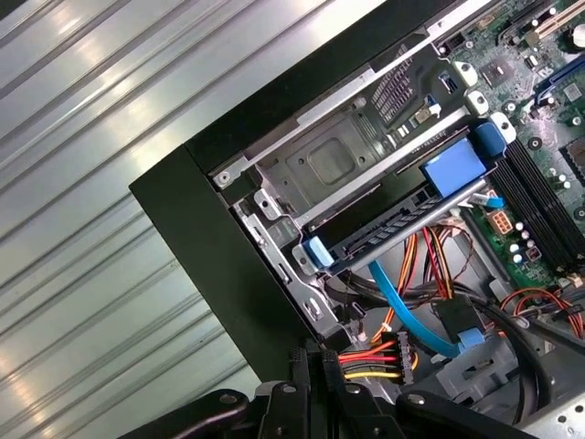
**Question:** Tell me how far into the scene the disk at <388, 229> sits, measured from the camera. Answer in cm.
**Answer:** 20

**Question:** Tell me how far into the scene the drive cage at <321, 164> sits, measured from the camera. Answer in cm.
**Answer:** 34

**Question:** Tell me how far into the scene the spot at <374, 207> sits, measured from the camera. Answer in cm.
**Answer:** 19

